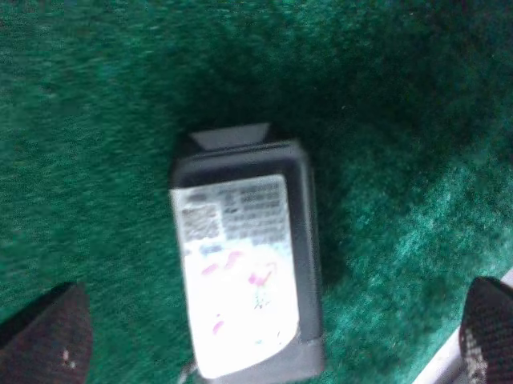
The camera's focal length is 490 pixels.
Query: Width of the white label at [232, 223] greater than 6.8 cm? (Y/N)
Result: N.
